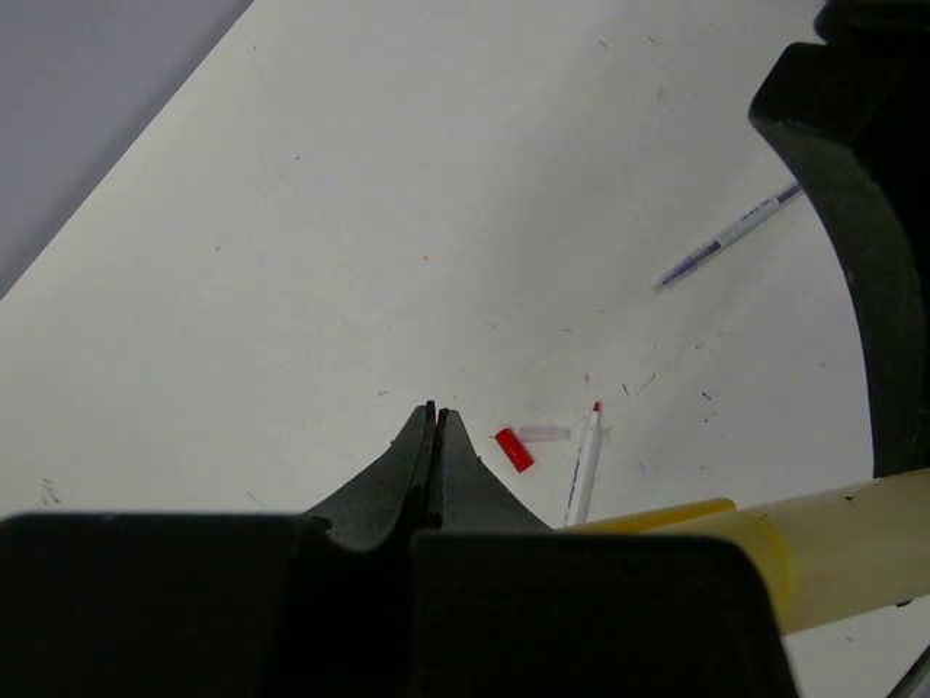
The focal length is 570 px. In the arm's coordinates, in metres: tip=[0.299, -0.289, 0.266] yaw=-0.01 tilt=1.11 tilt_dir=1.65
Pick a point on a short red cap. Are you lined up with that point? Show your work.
Short red cap: pixel (504, 436)
Going straight down, the gripper lands at: (524, 459)
Error right in the picture ≈ -0.013 m
Error up in the picture ≈ 0.015 m
Picture right, in the arm's axes = (cos(yaw), sin(yaw)) = (cos(-0.01), sin(-0.01)) = (1.000, -0.010)
Picture up, in the arm's axes = (-sin(yaw), cos(yaw)) = (0.010, 1.000)
Move = error right × picture right + error up × picture up = -0.013 × (1.000, -0.010) + 0.015 × (0.010, 1.000) = (-0.013, 0.015) m
Target = tip + move = (0.299, -0.289) + (-0.013, 0.015) = (0.286, -0.274) m
Length of the move = √((-0.013)² + 0.015²) = 0.01985 m
Lined up (within 0.02 m)? 0.01985 < 0.02, so yes
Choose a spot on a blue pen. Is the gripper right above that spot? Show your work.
Blue pen: pixel (763, 211)
Going straight down, the gripper lands at: (524, 459)
Error right in the picture ≈ 0.166 m
Error up in the picture ≈ 0.166 m
Picture right, in the arm's axes = (cos(yaw), sin(yaw)) = (cos(-0.01), sin(-0.01)) = (1.000, -0.010)
Picture up, in the arm's axes = (-sin(yaw), cos(yaw)) = (0.010, 1.000)
Move = error right × picture right + error up × picture up = 0.166 × (1.000, -0.010) + 0.166 × (0.010, 1.000) = (0.168, 0.164) m
Target = tip + move = (0.299, -0.289) + (0.168, 0.164) = (0.467, -0.125) m
Length of the move = √(0.168² + 0.164²) = 0.235 m
Lined up (within 0.02 m)? 0.235 ≥ 0.02, so no
